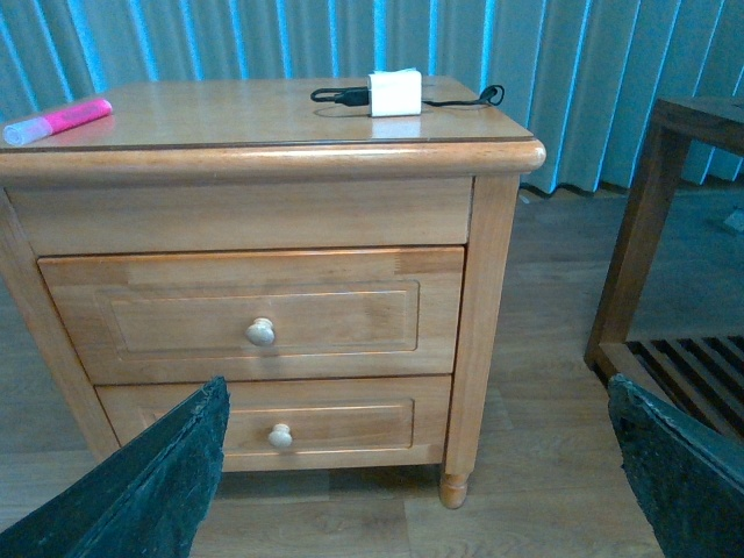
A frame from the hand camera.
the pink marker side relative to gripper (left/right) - Left
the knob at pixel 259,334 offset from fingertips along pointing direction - 10.1 inches
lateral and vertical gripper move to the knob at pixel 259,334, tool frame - Left by 4.3 inches, then down by 6.8 inches
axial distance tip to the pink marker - 11.2 inches
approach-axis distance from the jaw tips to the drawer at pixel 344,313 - 11.1 inches
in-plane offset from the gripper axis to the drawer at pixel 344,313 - Left by 1.4 inches, then down by 6.6 inches
